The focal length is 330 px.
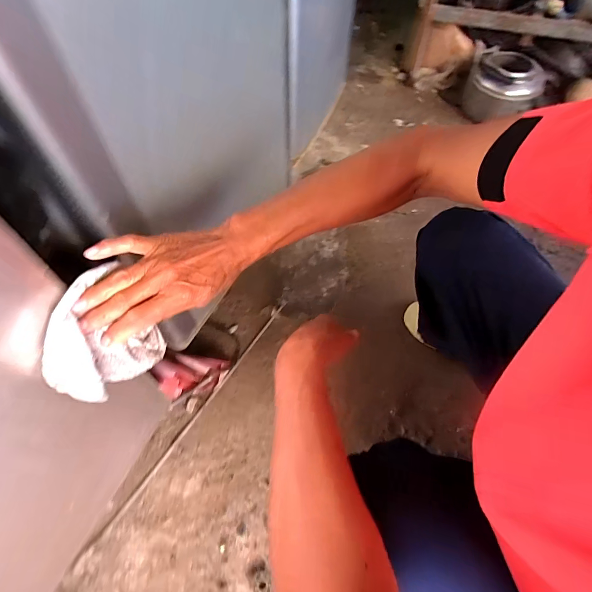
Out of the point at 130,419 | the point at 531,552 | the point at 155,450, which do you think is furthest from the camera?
the point at 155,450

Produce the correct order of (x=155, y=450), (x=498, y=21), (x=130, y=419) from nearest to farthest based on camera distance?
1. (x=130, y=419)
2. (x=155, y=450)
3. (x=498, y=21)

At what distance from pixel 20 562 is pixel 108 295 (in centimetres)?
33.7

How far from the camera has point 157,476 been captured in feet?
1.88

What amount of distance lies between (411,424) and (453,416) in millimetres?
90

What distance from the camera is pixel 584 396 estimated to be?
7.59 inches

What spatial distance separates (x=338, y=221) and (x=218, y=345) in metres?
0.45

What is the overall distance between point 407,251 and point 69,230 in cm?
73.3

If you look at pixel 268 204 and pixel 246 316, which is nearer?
pixel 268 204

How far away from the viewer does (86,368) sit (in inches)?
11.69

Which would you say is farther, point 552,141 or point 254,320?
point 254,320

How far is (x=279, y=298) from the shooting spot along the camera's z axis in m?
0.77

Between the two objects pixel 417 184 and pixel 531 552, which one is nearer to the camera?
pixel 531 552

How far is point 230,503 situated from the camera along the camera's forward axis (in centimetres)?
55.9

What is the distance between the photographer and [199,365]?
0.65 m

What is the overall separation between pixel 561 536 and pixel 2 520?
0.46m

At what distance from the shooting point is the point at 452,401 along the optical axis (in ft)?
2.21

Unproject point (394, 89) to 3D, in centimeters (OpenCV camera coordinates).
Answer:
(40.3, -84.3, 135.8)

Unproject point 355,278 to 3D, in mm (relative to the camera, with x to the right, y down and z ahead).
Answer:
(149, -45, 834)

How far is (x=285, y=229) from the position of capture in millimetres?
342

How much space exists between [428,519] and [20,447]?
38.7 centimetres

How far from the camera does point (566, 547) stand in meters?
0.17

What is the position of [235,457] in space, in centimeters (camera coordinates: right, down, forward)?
(-10.9, 29.0, 59.6)
